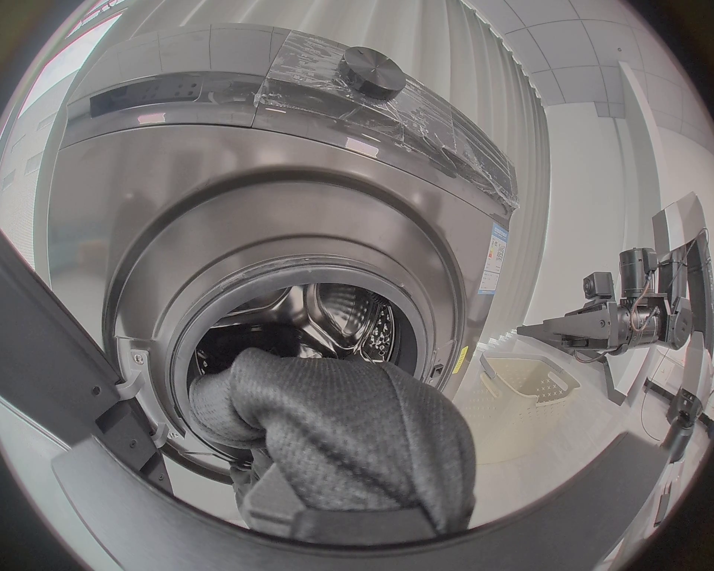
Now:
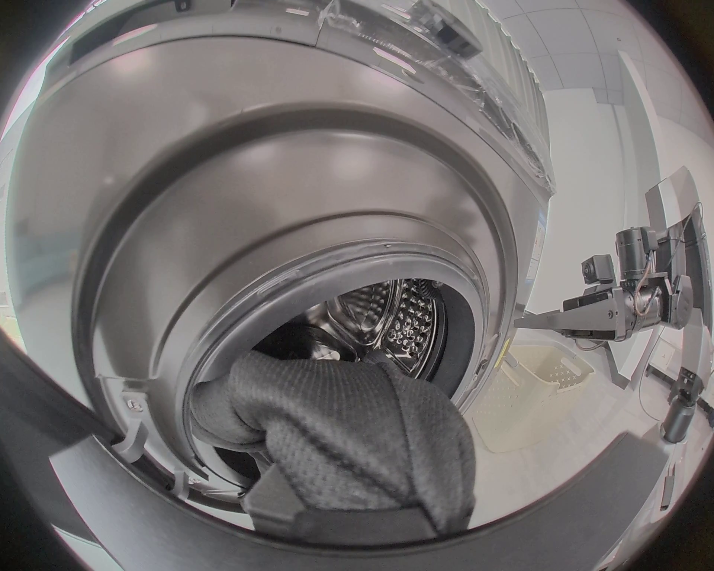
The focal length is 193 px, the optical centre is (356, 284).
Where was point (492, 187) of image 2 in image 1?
[418, 211]
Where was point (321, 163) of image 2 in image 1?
[260, 211]
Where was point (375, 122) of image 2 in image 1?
[296, 178]
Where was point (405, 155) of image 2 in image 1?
[324, 198]
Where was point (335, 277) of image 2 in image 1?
[270, 284]
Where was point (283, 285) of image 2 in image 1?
[237, 288]
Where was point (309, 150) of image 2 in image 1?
[252, 204]
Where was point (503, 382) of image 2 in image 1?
[482, 393]
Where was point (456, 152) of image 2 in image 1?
[371, 189]
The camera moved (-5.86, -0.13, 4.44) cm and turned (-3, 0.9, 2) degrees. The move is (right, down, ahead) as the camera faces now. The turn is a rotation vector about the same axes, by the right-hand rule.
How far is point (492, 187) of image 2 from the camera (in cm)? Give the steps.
In image 1: (418, 211)
Lens distortion: too large to triangulate
Estimated depth ≈ 12.9 cm
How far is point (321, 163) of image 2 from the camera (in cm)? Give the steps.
In image 1: (260, 211)
Lens distortion: too large to triangulate
Estimated depth ≈ 8.1 cm
